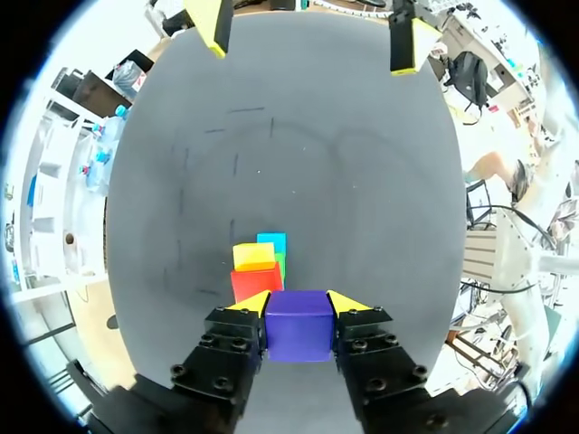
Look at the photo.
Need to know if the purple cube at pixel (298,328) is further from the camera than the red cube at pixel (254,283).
No
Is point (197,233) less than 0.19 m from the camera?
No
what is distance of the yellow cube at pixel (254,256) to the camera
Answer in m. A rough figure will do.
0.15 m
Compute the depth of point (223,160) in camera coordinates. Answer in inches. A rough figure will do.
9 in
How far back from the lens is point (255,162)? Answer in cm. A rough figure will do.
24 cm
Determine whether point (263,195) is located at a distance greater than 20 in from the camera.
No
